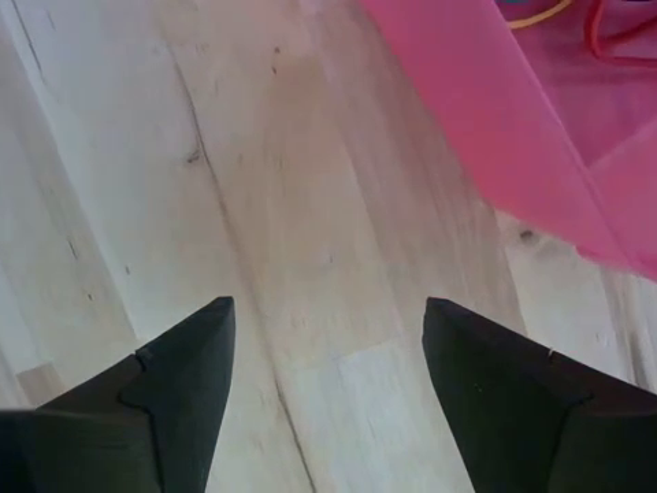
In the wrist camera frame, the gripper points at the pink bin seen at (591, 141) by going up.
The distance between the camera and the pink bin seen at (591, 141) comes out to 0.16 meters.
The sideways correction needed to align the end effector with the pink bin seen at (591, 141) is 0.09 meters to the right.
